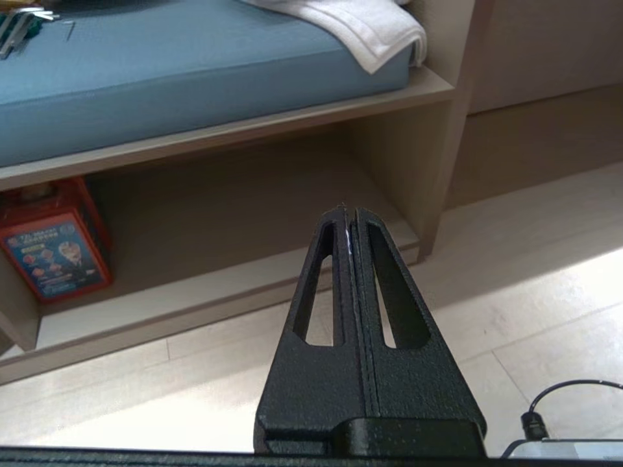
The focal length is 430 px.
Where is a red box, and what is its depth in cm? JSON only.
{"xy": [47, 234], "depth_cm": 72.0}
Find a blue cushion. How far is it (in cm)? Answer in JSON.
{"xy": [168, 67], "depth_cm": 54.9}
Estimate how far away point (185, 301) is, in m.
0.816
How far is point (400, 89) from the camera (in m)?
0.677
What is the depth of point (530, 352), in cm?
81.4
